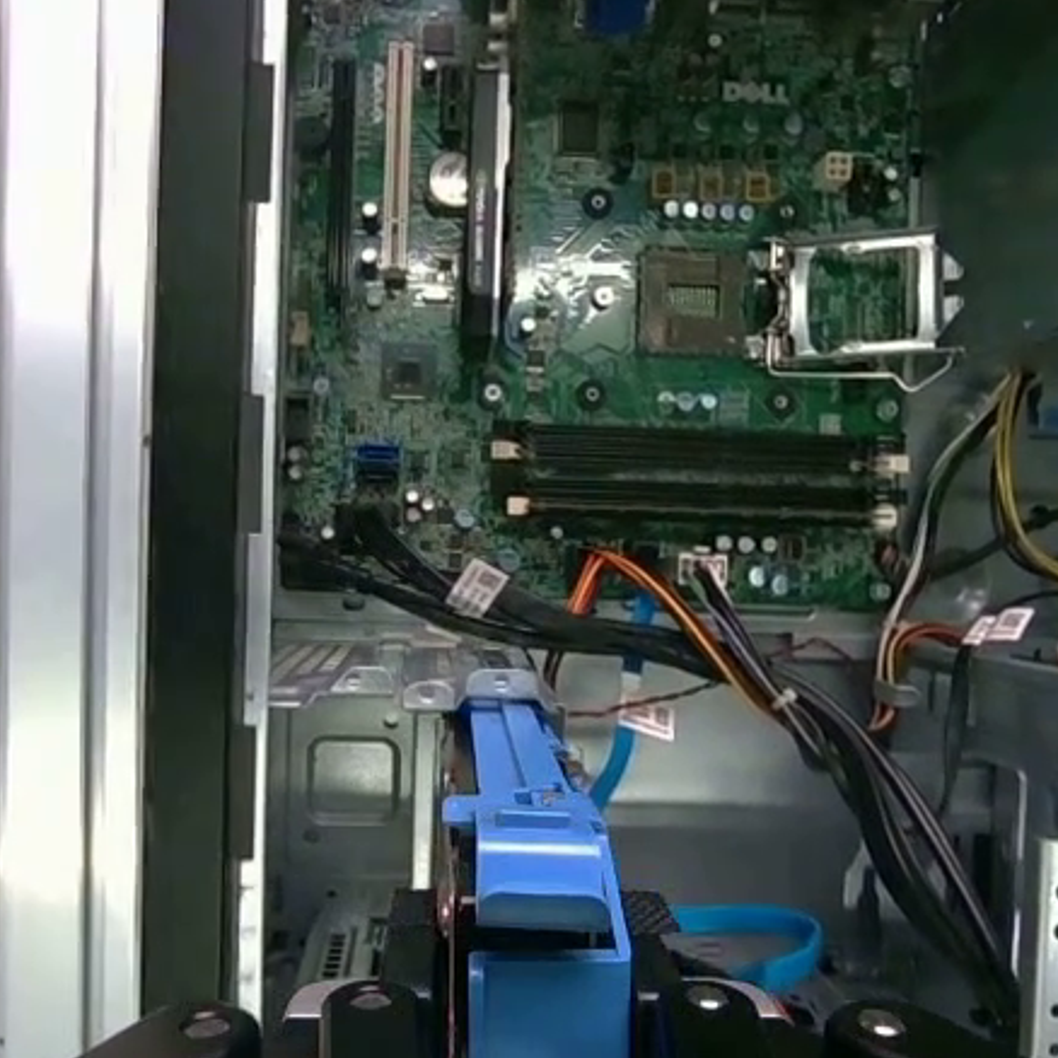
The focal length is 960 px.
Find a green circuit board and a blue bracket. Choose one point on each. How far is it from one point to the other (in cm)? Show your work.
Green circuit board: pixel (689, 131), depth ≈ 37.6 cm
Blue bracket: pixel (549, 1008), depth ≈ 12.3 cm
Offset in the image plane ≈ 24.2 cm
Depth offset = 37.6 − 12.3 = 25.3 cm
Total distance = √(offset in the image plane² + depth offset²) = √(24.2² + 25.3²) = 35.0 cm
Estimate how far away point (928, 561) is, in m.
0.378
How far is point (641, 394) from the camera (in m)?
0.377
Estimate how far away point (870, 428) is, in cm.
38.1
